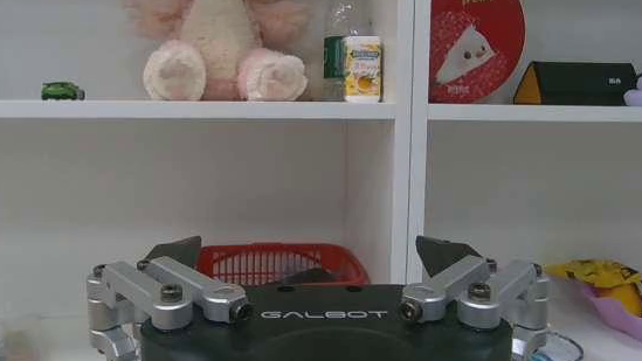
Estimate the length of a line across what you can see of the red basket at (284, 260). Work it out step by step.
Real span ≈ 5.5 cm
Edges: (284, 243), (284, 277)
Span in pixels = 277 - 243 = 34 px
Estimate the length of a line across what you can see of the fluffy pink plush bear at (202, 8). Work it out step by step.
Real span ≈ 23.6 cm
Edges: (129, 8), (306, 8)
Span in pixels = 306 - 129 = 177 px
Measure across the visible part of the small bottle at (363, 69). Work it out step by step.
Real span ≈ 4.4 cm
Edges: (344, 69), (381, 69)
Span in pixels = 381 - 344 = 37 px
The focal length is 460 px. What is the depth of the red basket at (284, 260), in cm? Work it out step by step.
Distance = focal length * real span / span in pixels = 460 * 5.5 / 34 = 74.4 cm
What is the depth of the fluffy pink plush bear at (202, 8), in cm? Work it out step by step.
Distance = focal length * real span / span in pixels = 460 * 23.6 / 177 = 61.3 cm
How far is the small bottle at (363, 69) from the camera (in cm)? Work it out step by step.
Distance = focal length * real span / span in pixels = 460 * 4.4 / 37 = 54.7 cm
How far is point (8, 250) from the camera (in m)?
0.72
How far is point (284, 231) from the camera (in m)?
0.76
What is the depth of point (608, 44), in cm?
78.8
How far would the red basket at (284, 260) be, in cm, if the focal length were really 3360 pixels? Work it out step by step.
Distance = focal length * real span / span in pixels = 3360 * 5.5 / 34 = 543.5 cm
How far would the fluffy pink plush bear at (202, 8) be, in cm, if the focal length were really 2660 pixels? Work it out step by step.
Distance = focal length * real span / span in pixels = 2660 * 23.6 / 177 = 354.7 cm
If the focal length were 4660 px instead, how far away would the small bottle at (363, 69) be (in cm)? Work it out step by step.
Distance = focal length * real span / span in pixels = 4660 * 4.4 / 37 = 554.2 cm
